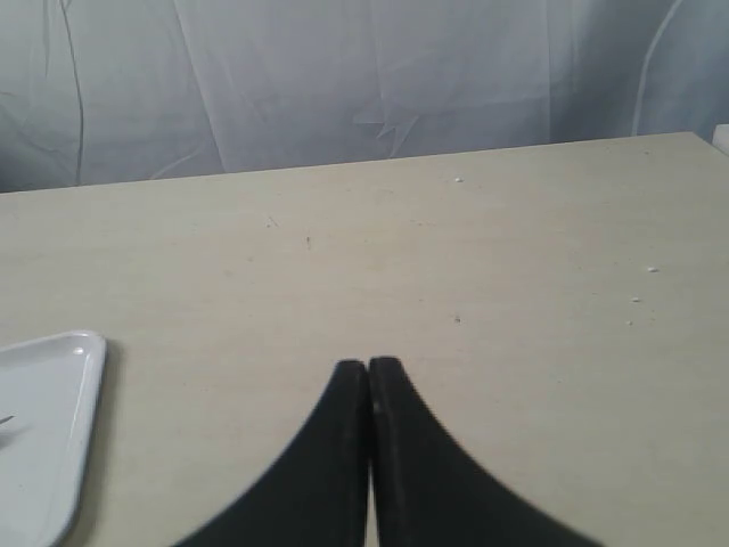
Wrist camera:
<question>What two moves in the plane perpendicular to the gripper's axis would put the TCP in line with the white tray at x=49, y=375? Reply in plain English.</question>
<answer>Move 22.6 centimetres left and 15.5 centimetres down.</answer>
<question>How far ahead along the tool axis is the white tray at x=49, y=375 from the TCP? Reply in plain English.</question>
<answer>25.6 centimetres from the fingertips.</answer>
